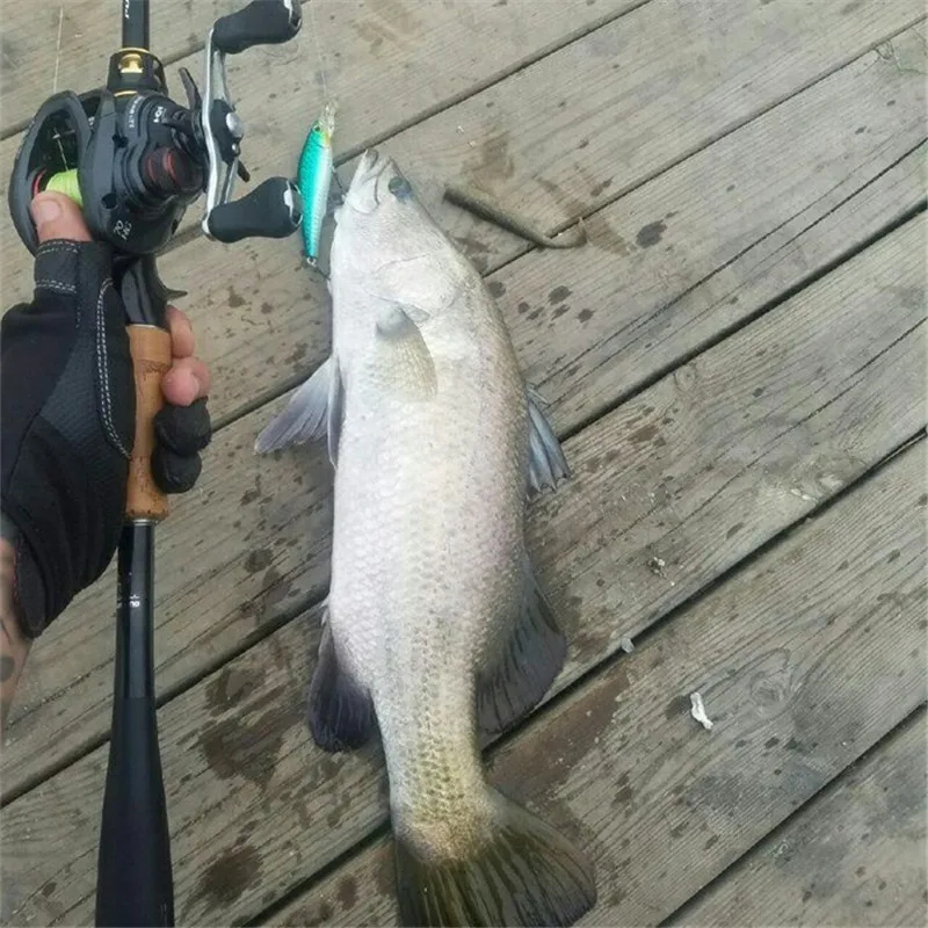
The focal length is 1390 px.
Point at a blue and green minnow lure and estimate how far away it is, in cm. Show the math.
Location: (316, 180)
Edges: (309, 263), (326, 103)
Size in the image = √((326 - 309)² + (263 - 103)²) = 161 px
Actual size ≈ 8.3 cm
Depth = focal length · actual size / size in the image = 1390 · 8.3 / 161 = 71.7 cm
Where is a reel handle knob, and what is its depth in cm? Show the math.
Location: (256, 214)
Edges: (208, 234), (298, 193)
Size in the image = √((298 - 208)² + (234 - 193)²) = 99 px
Actual size ≈ 4.3 cm
Depth = focal length · actual size / size in the image = 1390 · 4.3 / 99 = 60.4 cm
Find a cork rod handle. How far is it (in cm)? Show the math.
Location: (146, 411)
Edges: (144, 517), (151, 327)
Size in the image = √((151 - 144)² + (517 - 327)²) = 190 px
Actual size ≈ 9.1 cm
Depth = focal length · actual size / size in the image = 1390 · 9.1 / 190 = 66.6 cm
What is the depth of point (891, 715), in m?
0.80
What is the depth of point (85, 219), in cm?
63.7
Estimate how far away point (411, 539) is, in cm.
69.6
